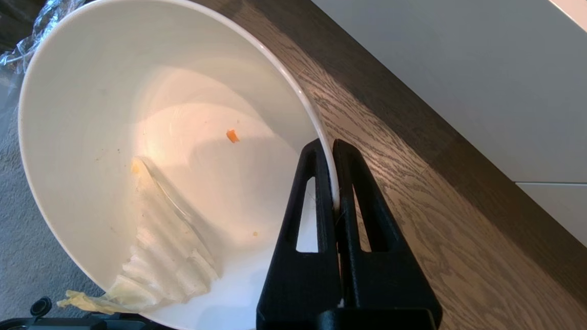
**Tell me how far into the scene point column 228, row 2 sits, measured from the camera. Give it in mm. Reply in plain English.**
In camera coordinates, point column 228, row 2 has a depth of 685 mm.

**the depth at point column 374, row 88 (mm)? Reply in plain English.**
The estimated depth of point column 374, row 88 from the camera is 654 mm.

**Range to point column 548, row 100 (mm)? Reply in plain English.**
In camera coordinates, point column 548, row 100 has a depth of 316 mm.

